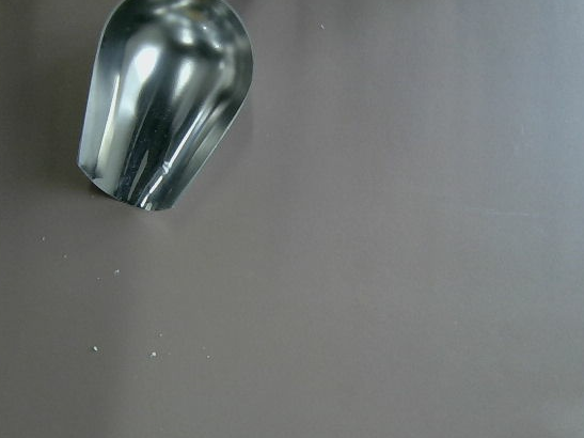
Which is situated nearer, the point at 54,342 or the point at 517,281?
the point at 54,342

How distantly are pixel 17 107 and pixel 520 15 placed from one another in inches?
14.38

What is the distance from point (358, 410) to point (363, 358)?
38 millimetres

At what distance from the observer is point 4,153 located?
1.077 ft

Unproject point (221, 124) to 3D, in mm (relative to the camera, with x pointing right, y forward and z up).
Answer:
(-46, 325, 62)

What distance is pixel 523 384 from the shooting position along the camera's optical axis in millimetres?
374

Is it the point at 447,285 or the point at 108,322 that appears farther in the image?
the point at 447,285

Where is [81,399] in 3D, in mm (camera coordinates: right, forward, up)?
(-143, 337, -123)

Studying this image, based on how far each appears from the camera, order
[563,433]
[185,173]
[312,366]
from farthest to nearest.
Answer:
[563,433] → [312,366] → [185,173]

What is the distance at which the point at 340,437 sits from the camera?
0.358 metres

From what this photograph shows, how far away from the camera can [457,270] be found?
1.203 ft

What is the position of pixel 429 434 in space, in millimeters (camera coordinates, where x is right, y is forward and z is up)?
(102, 366, -159)

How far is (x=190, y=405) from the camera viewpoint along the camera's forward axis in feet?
1.133

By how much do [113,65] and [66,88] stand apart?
5.2cm

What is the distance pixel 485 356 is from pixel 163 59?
0.309 m

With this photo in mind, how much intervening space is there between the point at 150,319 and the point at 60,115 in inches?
5.94

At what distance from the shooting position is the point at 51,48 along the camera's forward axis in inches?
13.02

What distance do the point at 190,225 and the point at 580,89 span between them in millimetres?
310

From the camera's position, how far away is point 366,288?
359mm

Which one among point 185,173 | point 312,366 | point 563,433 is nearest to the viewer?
point 185,173

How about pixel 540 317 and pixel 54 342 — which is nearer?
pixel 54 342

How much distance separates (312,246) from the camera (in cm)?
35.3

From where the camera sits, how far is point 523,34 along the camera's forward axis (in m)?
0.369
